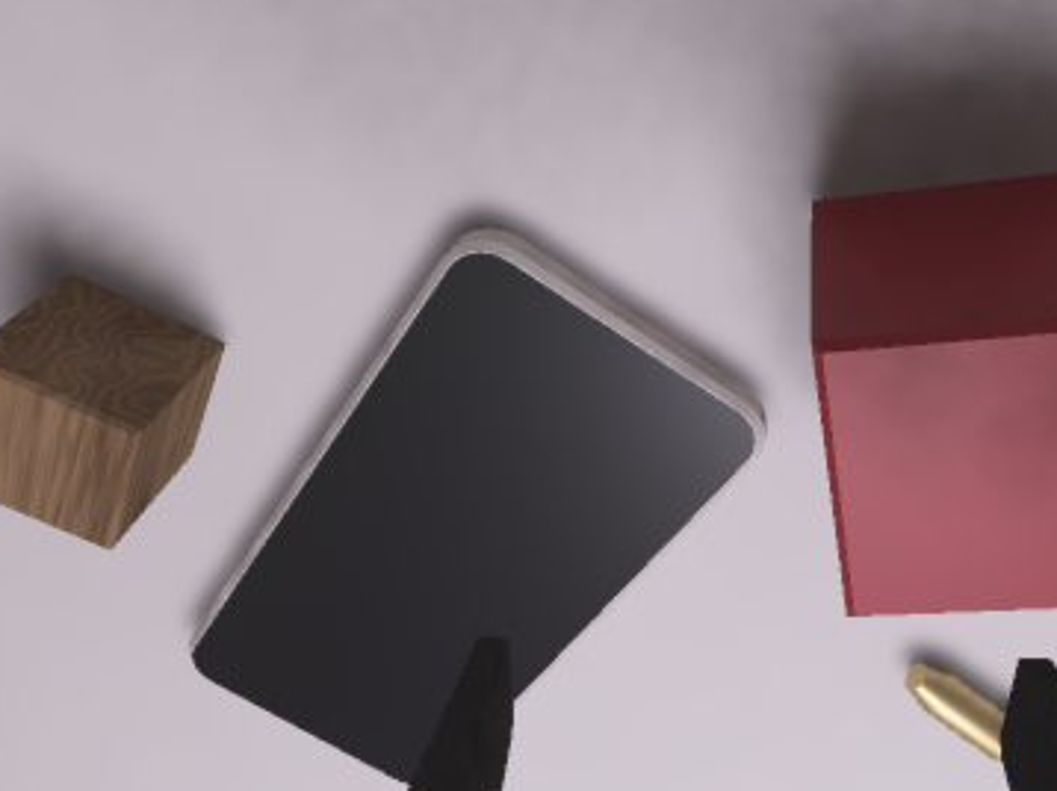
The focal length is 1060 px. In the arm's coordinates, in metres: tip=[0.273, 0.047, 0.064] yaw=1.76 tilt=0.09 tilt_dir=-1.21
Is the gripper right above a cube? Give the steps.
Cube: at (1008, 396)
Where the gripper would land: (778, 333)
Gap right in the image ≈ 0.032 m
Gap up in the image ≈ 0.022 m, after correcting for the viewing angle (in raw pixels, the point is below the landing spot)
Image right, in the arm's axes = (cos(yaw), sin(yaw)) = (cos(1.76), sin(1.76)) = (-0.188, 0.982)
Image up, in the arm's axes = (-sin(yaw), cos(yaw)) = (-0.982, -0.188)
Move = gap right × image right + gap up × image up = 0.032 × (-0.188, 0.982) + 0.022 × (-0.982, -0.188) = (-0.028, 0.027) m
Target = tip + move = (0.273, 0.047) + (-0.028, 0.027) = (0.245, 0.074) m
Length of the move = √((-0.028)² + 0.027²) = 0.039 m
Lined up (within 0.02 m)? 0.039 ≥ 0.02, so no
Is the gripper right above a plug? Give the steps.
Plug: at (958, 706)
Where the gripper would land: (778, 333)
Gap right in the image ≈ 0.047 m
Gap up in the image ≈ -0.088 m
Image right, in the arm's axes = (cos(yaw), sin(yaw)) = (cos(1.76), sin(1.76)) = (-0.188, 0.982)
Image up, in the arm's axes = (-sin(yaw), cos(yaw)) = (-0.982, -0.188)
Move = gap right × image right + gap up × image up = 0.047 × (-0.188, 0.982) + (-0.088) × (-0.982, -0.188) = (0.078, 0.063) m
Target = tip + move = (0.273, 0.047) + (0.078, 0.063) = (0.351, 0.110) m
Length of the move = √(0.078² + 0.063²) = 0.100 m
Lined up (within 0.02 m)? 0.100 ≥ 0.02, so no
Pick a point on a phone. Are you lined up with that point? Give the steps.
Phone: at (473, 503)
Where the gripper would land: (778, 333)
Gap right in the image ≈ -0.062 m
Gap up in the image ≈ -0.044 m
Image right, in the arm's axes = (cos(yaw), sin(yaw)) = (cos(1.76), sin(1.76)) = (-0.188, 0.982)
Image up, in the arm's axes = (-sin(yaw), cos(yaw)) = (-0.982, -0.188)
Move = gap right × image right + gap up × image up = -0.062 × (-0.188, 0.982) + (-0.044) × (-0.982, -0.188) = (0.055, -0.053) m
Target = tip + move = (0.273, 0.047) + (0.055, -0.053) = (0.328, -0.006) m
Length of the move = √(0.055² + (-0.053)²) = 0.076 m
Lined up (within 0.02 m)? 0.076 ≥ 0.02, so no
